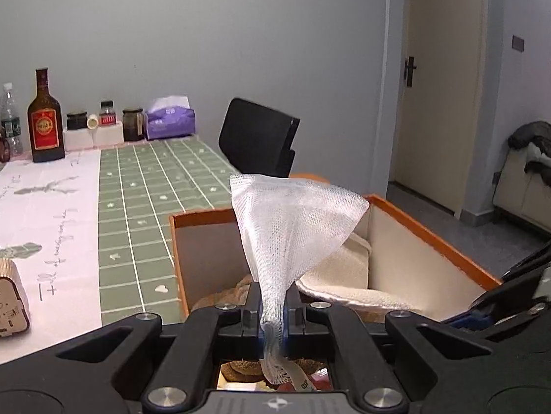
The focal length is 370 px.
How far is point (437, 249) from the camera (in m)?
0.289
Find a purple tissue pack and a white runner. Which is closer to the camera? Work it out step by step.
Purple tissue pack: pixel (166, 122), depth ≈ 104.7 cm
White runner: pixel (34, 214), depth ≈ 55.9 cm
Depths: 55.9 < 104.7
Closer: white runner
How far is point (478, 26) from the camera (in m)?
1.951
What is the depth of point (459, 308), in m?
0.257
